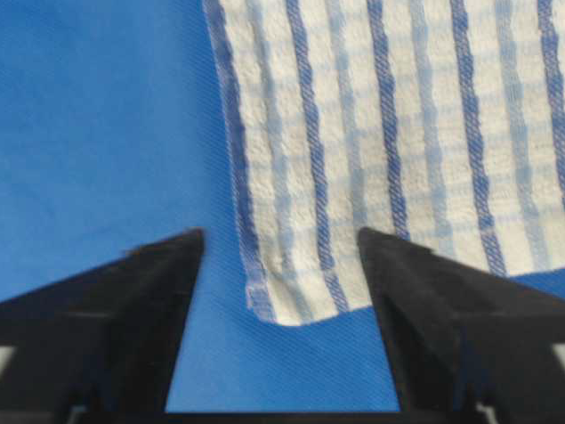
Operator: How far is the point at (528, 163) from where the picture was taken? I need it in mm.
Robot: 189mm
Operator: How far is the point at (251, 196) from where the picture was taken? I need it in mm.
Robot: 202mm
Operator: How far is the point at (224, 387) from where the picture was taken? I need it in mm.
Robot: 213mm
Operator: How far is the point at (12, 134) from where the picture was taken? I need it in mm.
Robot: 221mm
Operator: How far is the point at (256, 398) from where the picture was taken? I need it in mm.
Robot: 211mm
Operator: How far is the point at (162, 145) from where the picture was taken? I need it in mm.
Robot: 211mm
